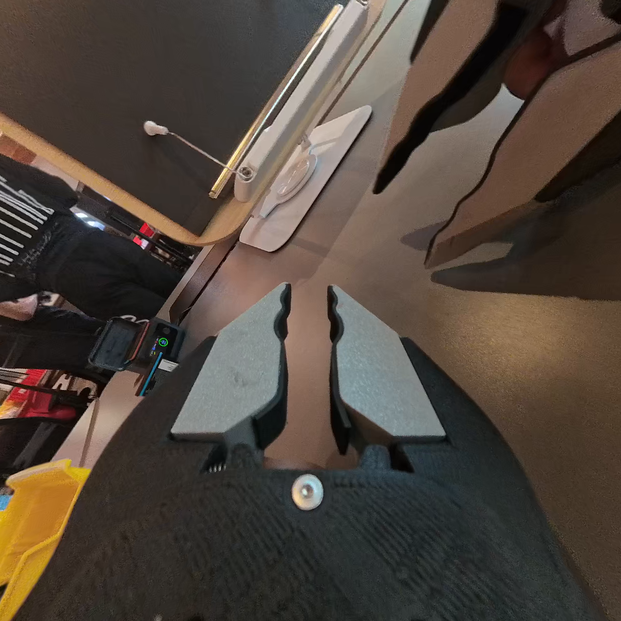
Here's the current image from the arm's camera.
**Answer this for the image: the spot at pixel <67, 282> closer to the camera than the spot at pixel <408, 456>?
[1] No [2] Yes**
1

**Depth reading at the spot at pixel <343, 251>?
[1] 90.0 centimeters [2] 46.1 centimeters [3] 12.1 centimeters [4] 23.6 centimeters**
4

**Report the depth difference of the spot at pixel <305, 96> with respect to the spot at pixel <186, 402>.
[1] 25.6 centimeters [2] 14.9 centimeters**
2

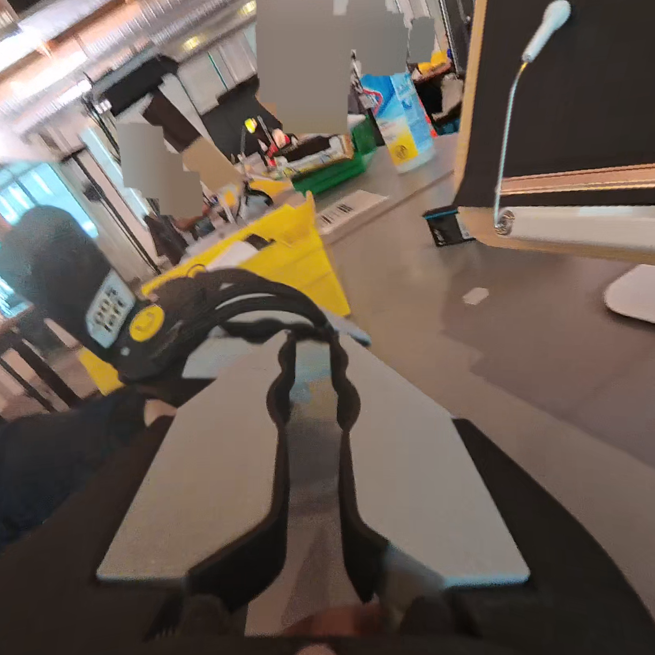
**Answer this for the image: the spot at pixel <496, 591> closer to the camera than the spot at pixel <536, 316>?
[1] Yes [2] No**
1

**Depth reading at the spot at pixel <416, 458>?
[1] 8.3 centimeters [2] 17.6 centimeters [3] 79.1 centimeters [4] 37.3 centimeters**
1

